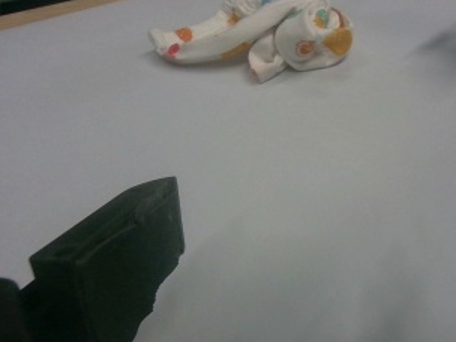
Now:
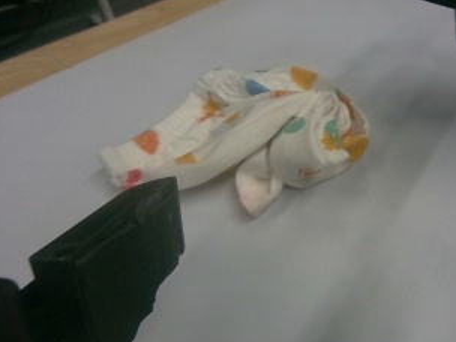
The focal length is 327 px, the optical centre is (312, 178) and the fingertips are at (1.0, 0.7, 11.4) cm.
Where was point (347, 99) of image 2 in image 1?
[338, 10]
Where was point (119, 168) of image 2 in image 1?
[163, 43]
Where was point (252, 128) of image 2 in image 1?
[263, 13]
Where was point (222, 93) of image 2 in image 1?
[243, 9]
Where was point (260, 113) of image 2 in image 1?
[269, 6]
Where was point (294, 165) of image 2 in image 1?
[293, 40]
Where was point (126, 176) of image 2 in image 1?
[168, 48]
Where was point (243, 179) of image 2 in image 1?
[254, 57]
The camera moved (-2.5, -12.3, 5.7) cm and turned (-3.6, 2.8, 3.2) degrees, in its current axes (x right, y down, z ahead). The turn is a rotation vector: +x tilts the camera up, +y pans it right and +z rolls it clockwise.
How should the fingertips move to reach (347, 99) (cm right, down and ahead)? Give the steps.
Same point in image 1: (338, 10)
Lens distortion: small
Corrected for the turn = (338, 10) rotated by (3.6, -2.8, -3.2) degrees = (312, -17)
Parallax in y = -17 - 99 = -116 px
Pixels from centre = -17 - 178 = -195 px
Depth = (focal length * move down - pixels from centre * move ahead) / parallax = (327 * (-12.3) - (-195) * 5.7) / (-116) = (-4022.1 - (-1111.5)) / (-116) = -2910.6 / (-116) = 25.1 cm
Right of the camera = (x - centre x) * depth / focal length = (347 - 312) * 25.1 / 327 = 2.7 cm
Down from the camera = (y - centre y) * depth / focal length = (99 - 178) * 25.1 / 327 = -6.1 cm
From the fingertips = (right, down, depth) - fingertips = (2.7, -6.1, 25.1) - (1.0, 0.7, 11.4) = (1.7, -6.8, 13.7) cm
Between the fingers? no
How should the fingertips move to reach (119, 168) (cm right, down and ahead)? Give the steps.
Same point in image 1: (163, 43)
Lens distortion: small
Corrected for the turn = (163, 43) rotated by (3.6, -2.8, -3.2) degrees = (130, 24)
Parallax in y = 24 - 168 = -144 px
Pixels from centre = 24 - 178 = -154 px
Depth = (focal length * move down - pixels from centre * move ahead) / parallax = (327 * (-12.3) - (-154) * 5.7) / (-144) = (-4022.1 - (-877.8)) / (-144) = -3144.3 / (-144) = 21.8 cm
Right of the camera = (x - centre x) * depth / focal length = (119 - 312) * 21.8 / 327 = -12.9 cm
Down from the camera = (y - centre y) * depth / focal length = (168 - 178) * 21.8 / 327 = -0.7 cm
From the fingertips = (right, down, depth) - fingertips = (-12.9, -0.7, 21.8) - (1.0, 0.7, 11.4) = (-13.9, -1.4, 10.4) cm
Between the fingers? no
